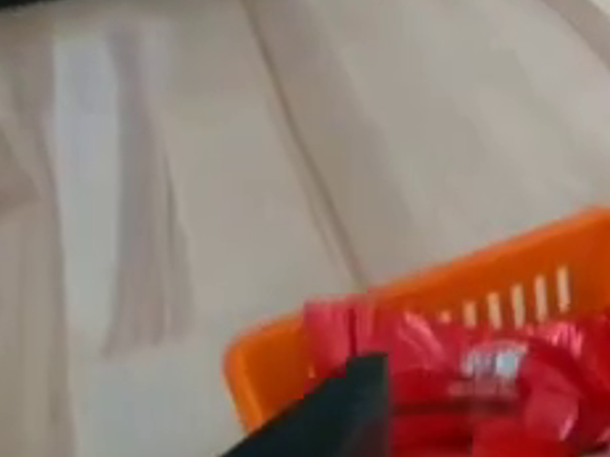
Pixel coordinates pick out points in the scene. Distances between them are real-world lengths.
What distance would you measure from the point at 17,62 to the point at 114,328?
0.205 meters

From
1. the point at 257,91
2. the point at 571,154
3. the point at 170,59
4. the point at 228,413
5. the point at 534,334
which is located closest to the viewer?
the point at 534,334

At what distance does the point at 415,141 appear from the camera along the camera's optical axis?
1.170ft

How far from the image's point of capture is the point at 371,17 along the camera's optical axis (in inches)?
17.45

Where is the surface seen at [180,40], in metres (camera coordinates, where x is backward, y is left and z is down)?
(-0.451, 0.059, -0.093)

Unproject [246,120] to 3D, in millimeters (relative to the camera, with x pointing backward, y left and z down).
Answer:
(-388, 23, -47)

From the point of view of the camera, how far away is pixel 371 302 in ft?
0.693

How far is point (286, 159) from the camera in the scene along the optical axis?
1.184 ft

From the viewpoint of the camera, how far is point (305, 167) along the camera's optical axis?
1.162 ft

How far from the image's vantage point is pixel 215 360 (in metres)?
0.285

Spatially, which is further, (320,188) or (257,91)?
(257,91)

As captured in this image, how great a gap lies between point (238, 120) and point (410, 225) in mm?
108

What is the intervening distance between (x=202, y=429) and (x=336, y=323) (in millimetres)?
78

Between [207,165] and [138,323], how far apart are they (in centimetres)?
8.7

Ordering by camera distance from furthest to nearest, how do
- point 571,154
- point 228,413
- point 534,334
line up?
point 571,154
point 228,413
point 534,334

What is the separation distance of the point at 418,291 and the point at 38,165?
8.82 inches

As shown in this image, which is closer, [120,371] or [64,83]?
[120,371]

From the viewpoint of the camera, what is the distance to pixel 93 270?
0.329 meters

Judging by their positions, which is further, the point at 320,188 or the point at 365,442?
the point at 320,188

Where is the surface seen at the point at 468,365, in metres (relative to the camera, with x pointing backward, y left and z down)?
(-0.198, -0.039, 0.032)

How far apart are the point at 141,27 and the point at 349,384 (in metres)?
0.399

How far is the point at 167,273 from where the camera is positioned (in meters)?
0.321

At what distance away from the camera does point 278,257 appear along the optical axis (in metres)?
0.317
